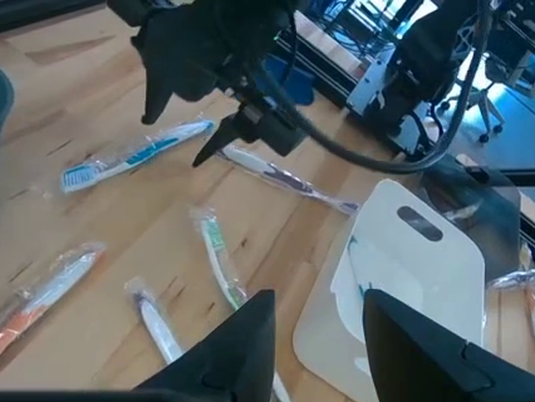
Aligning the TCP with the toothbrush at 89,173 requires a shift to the left.
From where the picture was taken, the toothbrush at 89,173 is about 13.3 in away.
